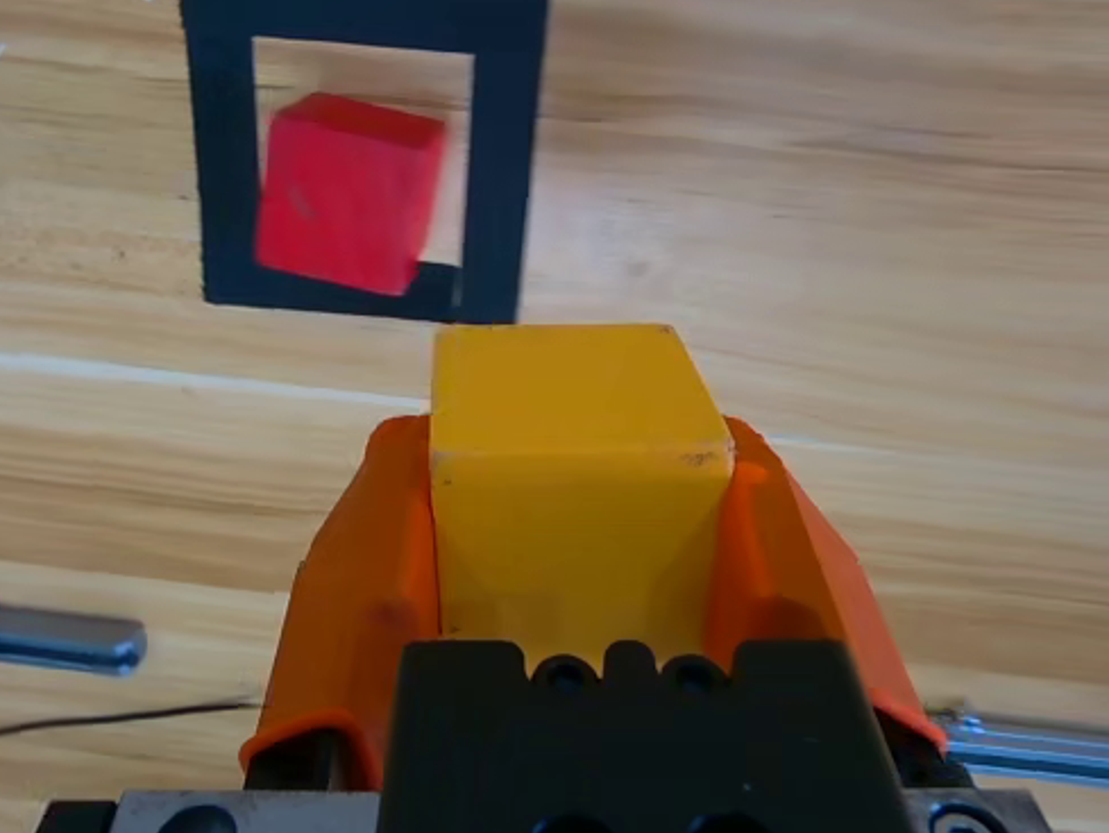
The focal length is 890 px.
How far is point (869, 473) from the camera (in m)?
0.300
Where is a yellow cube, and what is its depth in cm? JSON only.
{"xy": [572, 482], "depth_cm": 11.9}
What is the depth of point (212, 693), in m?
0.369
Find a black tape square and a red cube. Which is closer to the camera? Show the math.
Black tape square: pixel (218, 128), depth ≈ 26.1 cm
Red cube: pixel (348, 194), depth ≈ 22.5 cm
Depths: 22.5 < 26.1
Answer: red cube
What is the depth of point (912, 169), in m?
0.252
